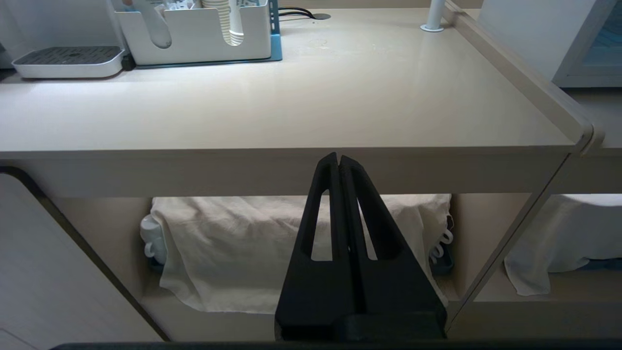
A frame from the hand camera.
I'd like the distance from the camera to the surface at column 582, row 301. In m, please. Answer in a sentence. The surface at column 582, row 301 is at a depth of 0.799 metres.
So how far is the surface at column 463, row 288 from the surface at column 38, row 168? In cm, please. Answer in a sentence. The estimated distance from the surface at column 38, row 168 to the surface at column 463, row 288 is 87.8 centimetres.
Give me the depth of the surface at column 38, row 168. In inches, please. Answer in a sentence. From where the picture was taken, the surface at column 38, row 168 is about 18.3 inches away.
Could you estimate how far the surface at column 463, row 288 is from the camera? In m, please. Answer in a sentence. The z-distance from the camera to the surface at column 463, row 288 is 0.771 metres.
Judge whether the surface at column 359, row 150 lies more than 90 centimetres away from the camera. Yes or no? No
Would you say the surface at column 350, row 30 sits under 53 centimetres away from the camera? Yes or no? No
